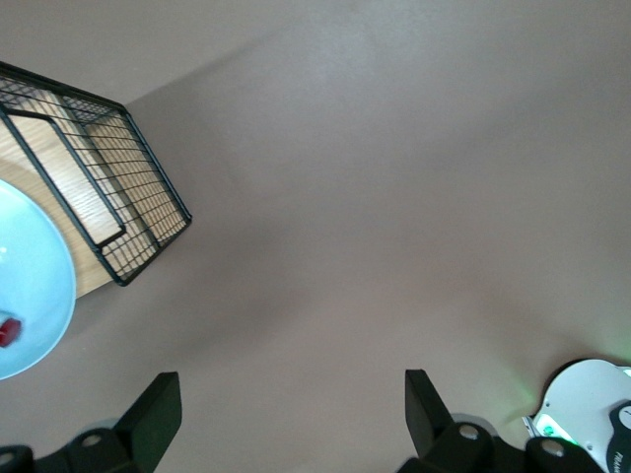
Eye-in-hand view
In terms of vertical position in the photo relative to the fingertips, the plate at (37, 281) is further up.
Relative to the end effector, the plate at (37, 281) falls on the left.
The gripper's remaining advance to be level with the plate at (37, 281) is 15.8 cm.
